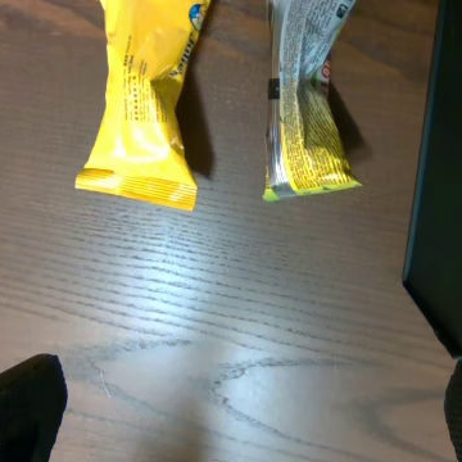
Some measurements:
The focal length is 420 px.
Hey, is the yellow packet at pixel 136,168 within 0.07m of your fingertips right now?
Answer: no
